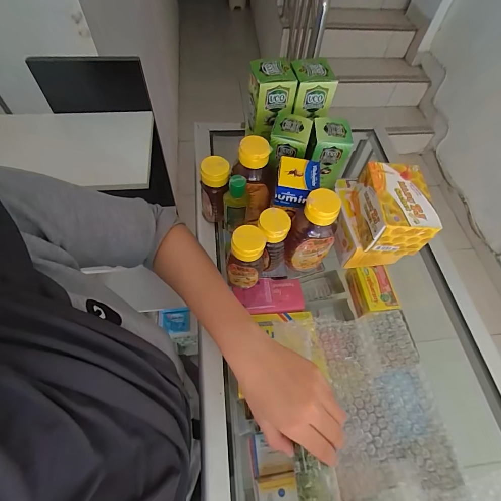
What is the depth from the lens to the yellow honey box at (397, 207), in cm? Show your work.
Opposite edges: (395, 163), (395, 252)
Real span across the view ~ 11.6 cm
Span in the image = 252 - 163 = 89 px
Focal length ~ 300 px
Distance = focal length * real span / span in the image = 300 * 11.6 / 89 = 39.1 cm
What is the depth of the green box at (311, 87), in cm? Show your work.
Opposite edges: (314, 58), (314, 118)
Real span across the view ~ 8.8 cm
Span in the image = 118 - 58 = 60 px
Distance = focal length * real span / span in the image = 300 * 8.8 / 60 = 44.0 cm
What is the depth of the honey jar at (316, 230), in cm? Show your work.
Opposite edges: (326, 188), (299, 272)
Real span across the view ~ 11.4 cm
Span in the image = sqrt((326 - 299)**2 + (272 - 188)**2) = 88 px
Distance = focal length * real span / span in the image = 300 * 11.4 / 88 = 38.9 cm
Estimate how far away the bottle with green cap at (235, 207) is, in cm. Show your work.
Opposite edges: (231, 175), (231, 233)
Real span across the view ~ 8.1 cm
Span in the image = 233 - 175 = 58 px
Distance = focal length * real span / span in the image = 300 * 8.1 / 58 = 41.9 cm
